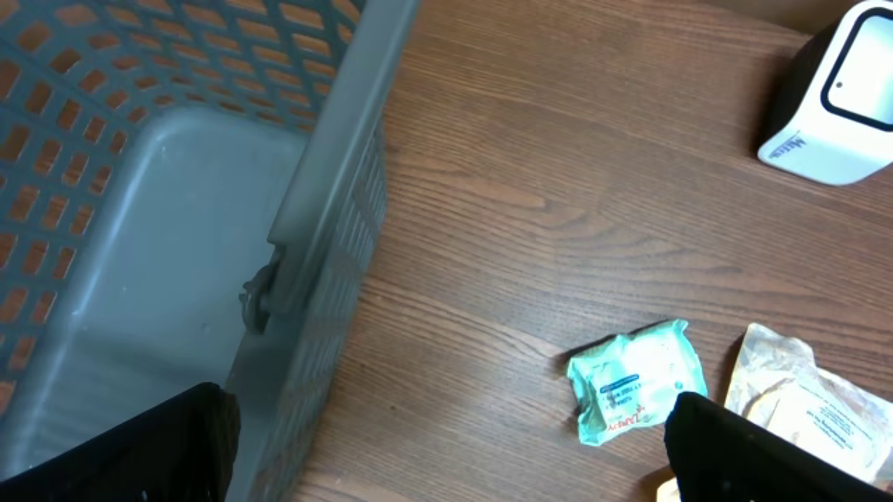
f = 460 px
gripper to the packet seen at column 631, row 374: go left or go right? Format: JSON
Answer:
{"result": "right"}
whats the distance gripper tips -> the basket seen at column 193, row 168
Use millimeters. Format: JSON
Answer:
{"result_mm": 393}
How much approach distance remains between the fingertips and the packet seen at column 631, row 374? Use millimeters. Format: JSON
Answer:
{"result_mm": 215}
